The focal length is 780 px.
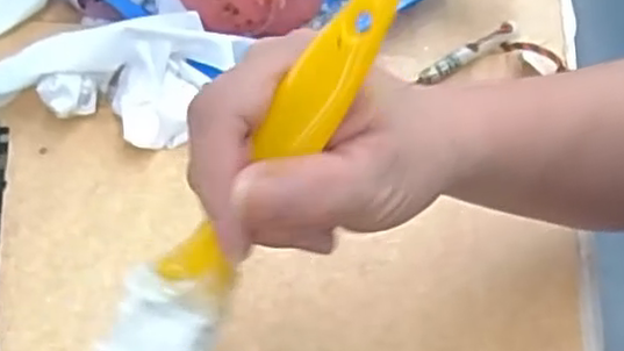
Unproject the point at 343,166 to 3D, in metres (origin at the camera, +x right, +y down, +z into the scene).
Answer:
(0.009, -0.002, 0.228)

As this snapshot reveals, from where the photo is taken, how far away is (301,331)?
376 mm

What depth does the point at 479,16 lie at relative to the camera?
562mm

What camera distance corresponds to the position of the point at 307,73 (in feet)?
0.718

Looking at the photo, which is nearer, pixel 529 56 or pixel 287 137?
pixel 287 137

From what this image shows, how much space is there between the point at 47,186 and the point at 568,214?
291mm

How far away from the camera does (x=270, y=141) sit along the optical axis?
0.736ft

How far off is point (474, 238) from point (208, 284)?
0.716ft

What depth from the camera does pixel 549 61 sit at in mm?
499

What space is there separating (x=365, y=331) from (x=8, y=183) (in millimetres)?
229

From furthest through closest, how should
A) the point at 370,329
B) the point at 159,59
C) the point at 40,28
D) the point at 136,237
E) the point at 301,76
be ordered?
1. the point at 40,28
2. the point at 159,59
3. the point at 136,237
4. the point at 370,329
5. the point at 301,76

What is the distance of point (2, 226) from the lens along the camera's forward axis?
434 millimetres

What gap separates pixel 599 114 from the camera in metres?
0.322

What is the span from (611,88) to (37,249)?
304mm

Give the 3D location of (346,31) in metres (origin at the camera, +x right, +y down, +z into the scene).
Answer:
(0.010, -0.040, 0.218)

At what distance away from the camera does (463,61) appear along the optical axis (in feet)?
1.677

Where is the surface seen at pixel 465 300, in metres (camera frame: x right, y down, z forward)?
(0.079, 0.064, 0.395)

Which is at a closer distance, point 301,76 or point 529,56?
point 301,76

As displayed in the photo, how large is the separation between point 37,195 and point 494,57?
30.0 cm

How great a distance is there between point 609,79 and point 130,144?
273 mm

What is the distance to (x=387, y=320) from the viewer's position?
0.386 m

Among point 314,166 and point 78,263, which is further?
point 78,263

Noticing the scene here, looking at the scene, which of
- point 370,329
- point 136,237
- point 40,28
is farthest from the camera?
point 40,28
